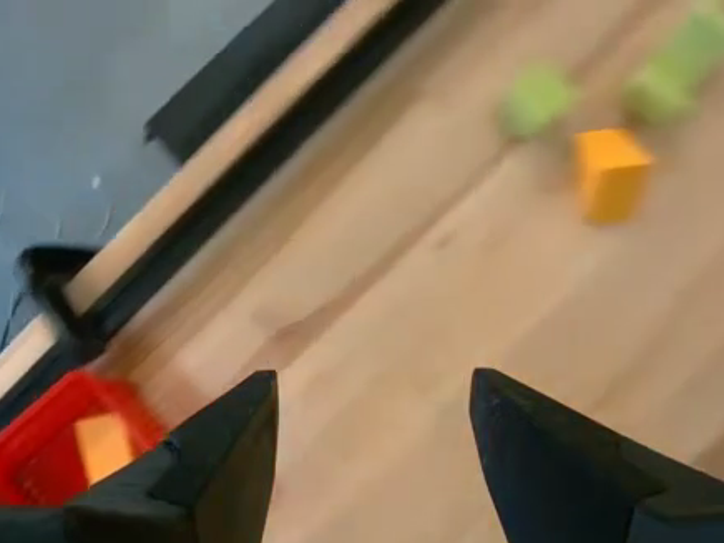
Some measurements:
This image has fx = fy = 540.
- Would the orange block near (611, 171) sit on the right once the photo is rotated through 180 degrees? Answer in JSON.
- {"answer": "no"}
- Which direction of camera yaw, right or left, would bring the orange block near (611, 171) closer to the middle of the image? Answer in JSON.
- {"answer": "right"}
